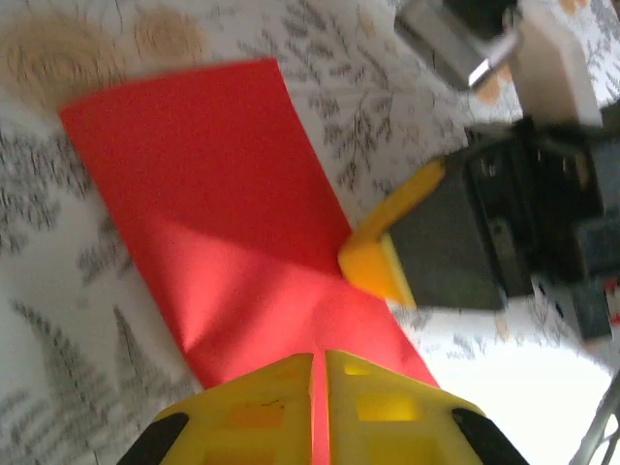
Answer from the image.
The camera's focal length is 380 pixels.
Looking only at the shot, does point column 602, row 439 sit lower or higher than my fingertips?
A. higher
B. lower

B.

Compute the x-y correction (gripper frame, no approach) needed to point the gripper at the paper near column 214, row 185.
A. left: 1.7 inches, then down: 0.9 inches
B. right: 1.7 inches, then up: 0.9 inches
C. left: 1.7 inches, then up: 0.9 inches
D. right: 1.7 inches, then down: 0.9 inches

C.

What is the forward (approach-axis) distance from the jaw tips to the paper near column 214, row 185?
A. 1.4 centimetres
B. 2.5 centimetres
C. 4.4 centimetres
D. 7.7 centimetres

D.

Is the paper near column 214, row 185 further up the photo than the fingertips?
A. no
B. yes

B.

